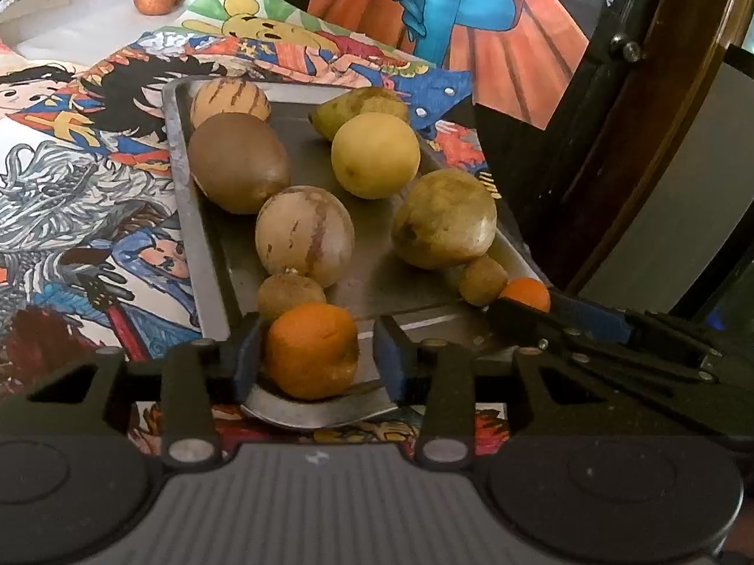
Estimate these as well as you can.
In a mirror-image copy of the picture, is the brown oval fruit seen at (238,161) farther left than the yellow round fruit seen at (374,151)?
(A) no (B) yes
A
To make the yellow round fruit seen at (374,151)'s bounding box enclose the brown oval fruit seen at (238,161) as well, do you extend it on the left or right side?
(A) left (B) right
A
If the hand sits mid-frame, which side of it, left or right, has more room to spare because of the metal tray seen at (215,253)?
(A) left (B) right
B
